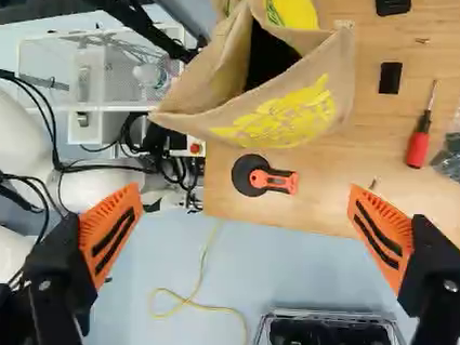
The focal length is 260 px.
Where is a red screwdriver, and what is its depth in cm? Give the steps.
Location: (415, 156)
Edge pixels: (413, 166), (434, 80)
Apparent size = sqrt((434 - 413)**2 + (166 - 80)**2) = 89 px
Real size ~ 17.4 cm
Depth = focal length * real size / apparent size = 260 * 17.4 / 89 = 50.8 cm
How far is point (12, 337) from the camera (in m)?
0.102
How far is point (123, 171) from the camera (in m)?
0.595
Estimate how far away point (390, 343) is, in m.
0.948
